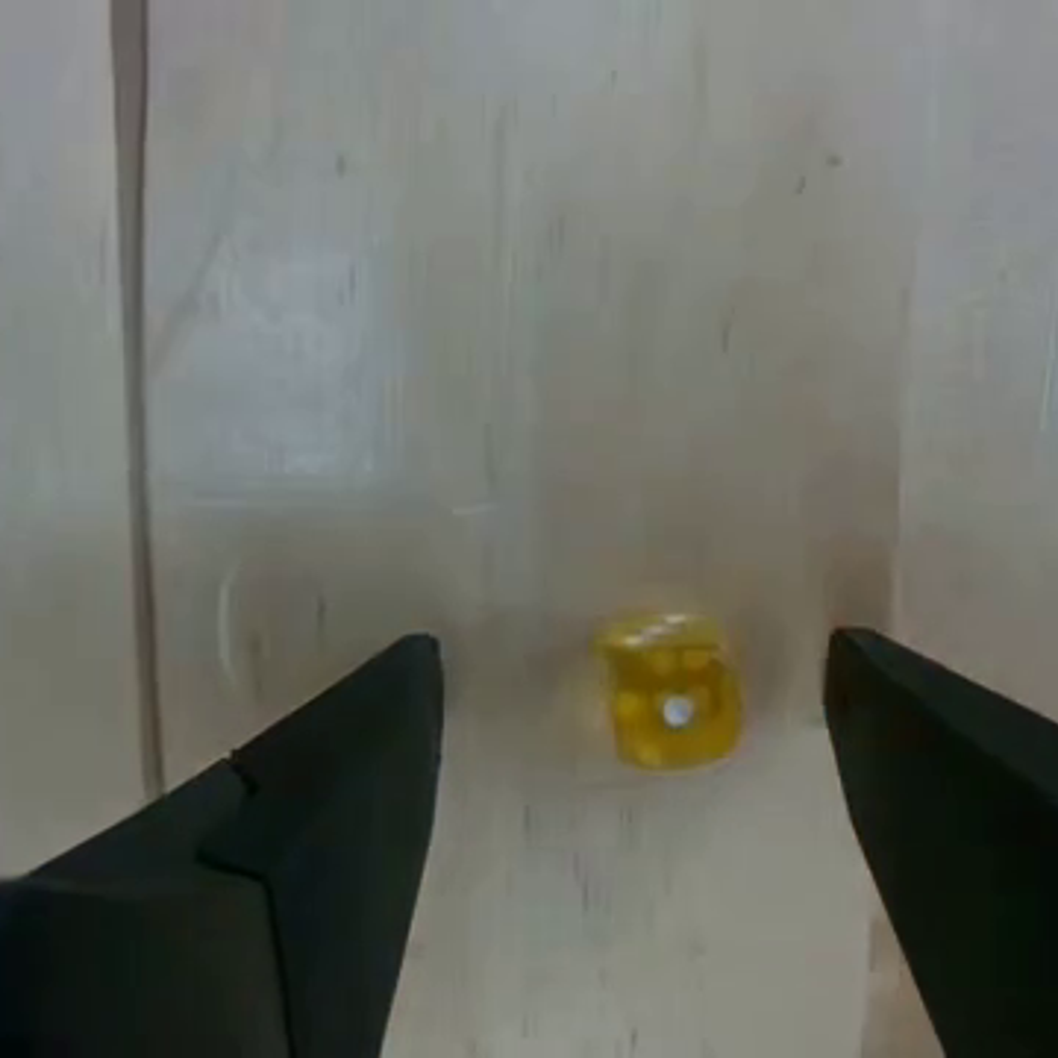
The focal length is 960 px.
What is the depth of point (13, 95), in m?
0.10
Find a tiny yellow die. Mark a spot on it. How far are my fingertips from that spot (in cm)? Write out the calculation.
Where the fingertips would meet: pixel (659, 686), depth ≈ 10.9 cm
Tiny yellow die: pixel (662, 692), depth ≈ 11.0 cm
Forward = object depth - fingertip depth = 11.0 - 10.9 = 0.1 cm
Right of the fingertips ≈ 0.1 cm
Down from the fingertips ≈ 0.1 cm
Straight-line distance = √(forward² + right² + down²) = √(0.1² + 0.1² + 0.1²) = 0.2 cm
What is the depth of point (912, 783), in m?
0.09
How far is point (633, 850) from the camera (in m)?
0.12
